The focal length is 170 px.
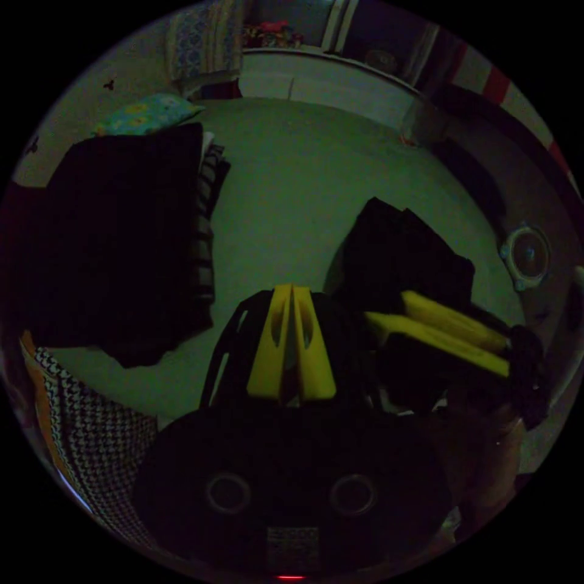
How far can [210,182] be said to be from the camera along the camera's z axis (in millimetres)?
254

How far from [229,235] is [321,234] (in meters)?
0.183

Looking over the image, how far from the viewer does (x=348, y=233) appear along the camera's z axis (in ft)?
1.120

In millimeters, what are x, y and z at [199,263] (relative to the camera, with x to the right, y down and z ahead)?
(-137, -48, 221)

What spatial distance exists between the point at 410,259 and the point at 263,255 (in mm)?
331

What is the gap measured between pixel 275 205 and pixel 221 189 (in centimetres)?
14.2

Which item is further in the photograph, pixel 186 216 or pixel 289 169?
pixel 289 169

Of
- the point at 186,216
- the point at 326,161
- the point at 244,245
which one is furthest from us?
the point at 326,161

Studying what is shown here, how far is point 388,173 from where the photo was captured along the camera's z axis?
0.477 metres

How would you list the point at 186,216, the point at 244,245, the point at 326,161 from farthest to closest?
1. the point at 326,161
2. the point at 244,245
3. the point at 186,216

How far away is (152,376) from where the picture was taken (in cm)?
22.0

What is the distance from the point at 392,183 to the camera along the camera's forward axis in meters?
0.451

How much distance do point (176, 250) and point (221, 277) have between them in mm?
101

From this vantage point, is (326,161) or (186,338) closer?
(186,338)

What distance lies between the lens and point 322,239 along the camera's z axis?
327mm

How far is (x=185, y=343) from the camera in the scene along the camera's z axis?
24.7 cm

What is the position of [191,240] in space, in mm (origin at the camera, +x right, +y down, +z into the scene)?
(-144, -79, 207)

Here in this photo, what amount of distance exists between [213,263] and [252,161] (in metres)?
0.342

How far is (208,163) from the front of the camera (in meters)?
0.248

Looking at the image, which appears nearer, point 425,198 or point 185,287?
point 185,287

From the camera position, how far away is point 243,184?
0.348 meters

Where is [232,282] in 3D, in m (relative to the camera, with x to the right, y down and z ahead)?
(-0.106, -0.025, 0.279)

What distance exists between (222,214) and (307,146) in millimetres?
433
